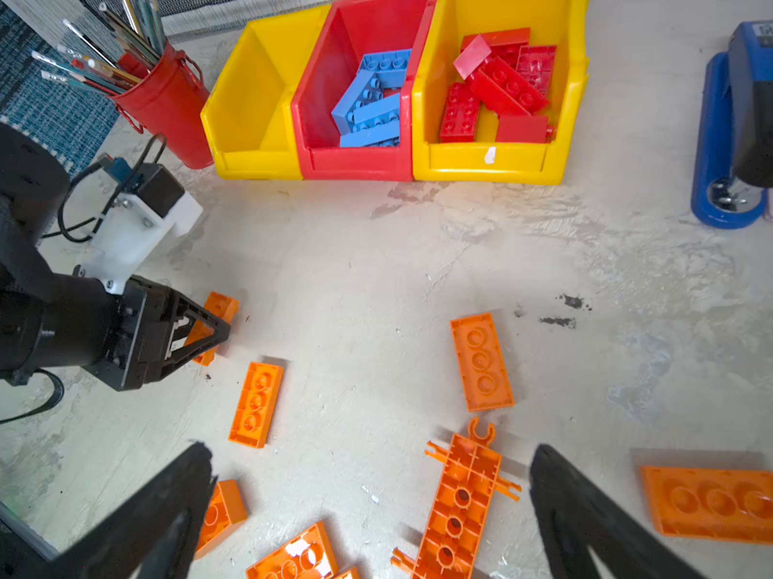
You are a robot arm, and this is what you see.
Operator: Is a left pan the correct fix for the orange brick seen at (706, 503) being off-centre?
Robot: no
Operator: If this photo were mirrored horizontally, on which side of the orange brick seen at (706, 503) would the gripper appear, right or left?
Robot: right
